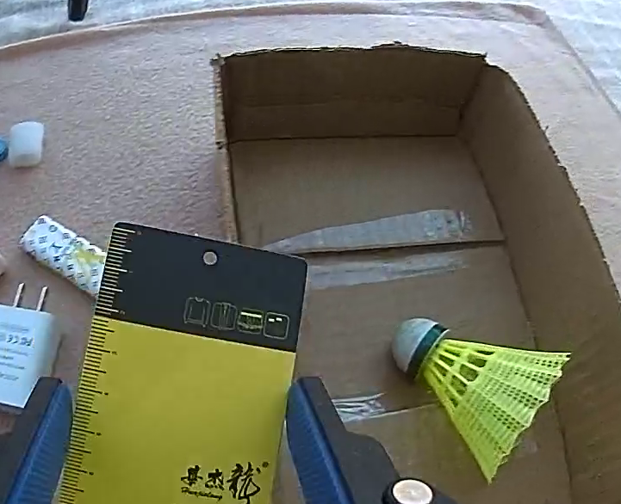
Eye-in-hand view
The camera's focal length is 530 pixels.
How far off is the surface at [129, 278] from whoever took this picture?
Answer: Approximately 11.9 cm
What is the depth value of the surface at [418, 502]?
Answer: Approximately 7.9 cm
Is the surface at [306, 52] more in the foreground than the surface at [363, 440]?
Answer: No
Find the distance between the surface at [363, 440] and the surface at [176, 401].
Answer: Approximately 4.6 cm
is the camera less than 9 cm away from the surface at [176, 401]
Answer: No
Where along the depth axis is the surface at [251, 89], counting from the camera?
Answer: Approximately 27.8 cm
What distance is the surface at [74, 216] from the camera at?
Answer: Approximately 27.0 cm
